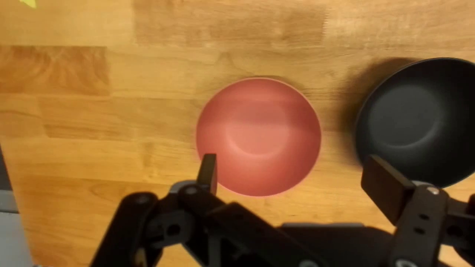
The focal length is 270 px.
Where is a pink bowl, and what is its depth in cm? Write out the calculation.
Pixel: (258, 135)
Edges: (223, 89), (295, 185)
Span in the image = sqrt((295 - 223)**2 + (185 - 89)**2) = 120 px
Real span ~ 17.7 cm
Depth = focal length * real span / span in the image = 270 * 17.7 / 120 = 39.8 cm
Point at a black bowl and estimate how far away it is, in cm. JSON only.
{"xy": [406, 114], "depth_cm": 39.5}
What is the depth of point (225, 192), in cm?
47.2
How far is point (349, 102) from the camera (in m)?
0.400
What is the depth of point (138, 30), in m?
0.402
